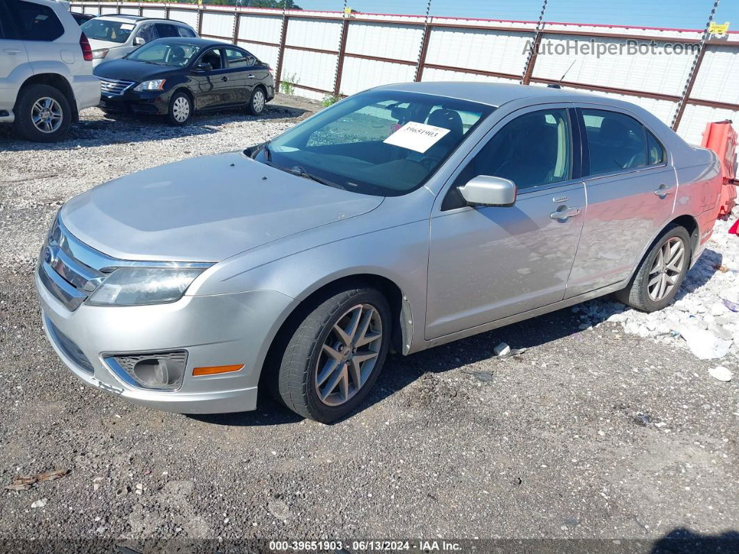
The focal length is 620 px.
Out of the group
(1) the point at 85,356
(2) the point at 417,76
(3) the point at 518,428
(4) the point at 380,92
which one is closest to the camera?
(1) the point at 85,356

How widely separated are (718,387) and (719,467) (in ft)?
3.44

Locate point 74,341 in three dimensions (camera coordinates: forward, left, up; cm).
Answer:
(292, 137, -30)

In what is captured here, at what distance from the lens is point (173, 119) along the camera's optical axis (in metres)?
11.3

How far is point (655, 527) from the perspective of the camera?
293cm

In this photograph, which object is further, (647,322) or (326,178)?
(647,322)

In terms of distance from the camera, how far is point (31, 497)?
8.61ft

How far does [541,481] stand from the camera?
3154 mm

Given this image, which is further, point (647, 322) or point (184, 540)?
point (647, 322)

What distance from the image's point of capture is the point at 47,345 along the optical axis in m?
3.77

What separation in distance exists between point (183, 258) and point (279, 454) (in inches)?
42.6

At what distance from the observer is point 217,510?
8.87 ft

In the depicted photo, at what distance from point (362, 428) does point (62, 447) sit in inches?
58.0

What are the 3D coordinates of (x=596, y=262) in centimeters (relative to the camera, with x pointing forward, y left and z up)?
(445, -161, 10)

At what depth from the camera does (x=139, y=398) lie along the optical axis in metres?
2.87

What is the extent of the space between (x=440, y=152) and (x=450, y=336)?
1.10 meters

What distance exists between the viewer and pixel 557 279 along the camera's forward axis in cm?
419

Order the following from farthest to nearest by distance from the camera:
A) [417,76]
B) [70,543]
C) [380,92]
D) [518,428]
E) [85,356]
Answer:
[417,76]
[380,92]
[518,428]
[85,356]
[70,543]

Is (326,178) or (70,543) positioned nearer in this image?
(70,543)

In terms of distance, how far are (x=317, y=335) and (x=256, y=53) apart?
64.6 feet

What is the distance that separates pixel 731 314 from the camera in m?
5.39

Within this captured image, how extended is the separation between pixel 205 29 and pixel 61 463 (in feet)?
76.2

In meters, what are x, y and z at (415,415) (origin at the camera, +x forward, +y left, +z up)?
(3.54, -0.26, -0.78)
